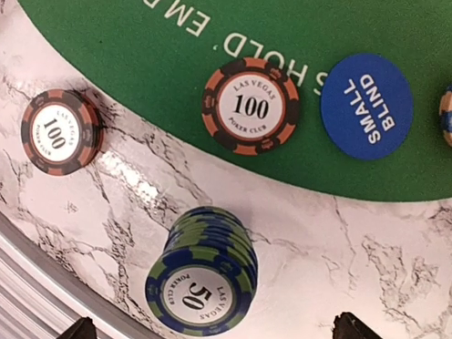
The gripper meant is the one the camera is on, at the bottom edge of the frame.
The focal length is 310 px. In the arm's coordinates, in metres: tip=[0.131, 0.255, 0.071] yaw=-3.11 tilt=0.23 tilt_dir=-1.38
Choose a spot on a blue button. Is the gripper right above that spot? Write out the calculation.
Blue button: at (367, 97)
Spot straight below the gripper: (217, 307)
Offset right in the image ≈ 0.066 m
Offset up in the image ≈ 0.077 m
Image right, in the arm's axes = (cos(yaw), sin(yaw)) = (cos(-3.11), sin(-3.11)) = (-1.000, -0.032)
Image up, in the arm's axes = (-sin(yaw), cos(yaw)) = (0.032, -1.000)
Move = offset right * image right + offset up * image up = 0.066 * (-1.000, -0.032) + 0.077 * (0.032, -1.000) = (-0.064, -0.079) m
Target = tip + move = (0.131, 0.255) + (-0.064, -0.079) = (0.067, 0.176) m
Distance to move = sqrt((-0.064)^2 + (-0.079)^2) = 0.102 m
Lined up (within 0.02 m)? 0.102 >= 0.02, so no
